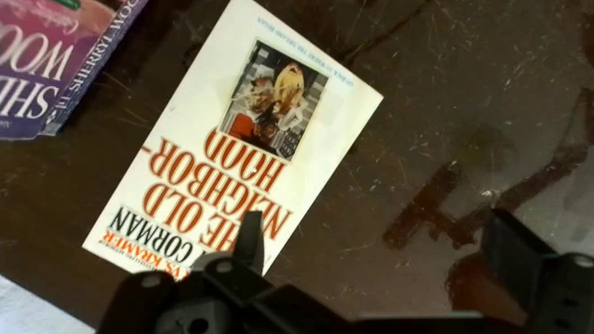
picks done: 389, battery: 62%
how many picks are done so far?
389 picks

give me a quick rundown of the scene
A white paperback with red-orange title lettering and a picture on its cover lies upside down on a dark, worn surface. Part of a purple book shows in the top left corner. Black gripper fingers come in from the bottom and right edges.

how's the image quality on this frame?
It's a bit soft and low-res, with some glare on the right side.

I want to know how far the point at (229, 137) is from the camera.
Around 25.9 centimetres.

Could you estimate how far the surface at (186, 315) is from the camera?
11.0 centimetres.

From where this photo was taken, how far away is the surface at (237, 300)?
The depth is 9.9 centimetres.

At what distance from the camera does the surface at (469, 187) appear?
Approximately 29.5 centimetres.

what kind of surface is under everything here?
Dark, scuffed, shiny tabletop

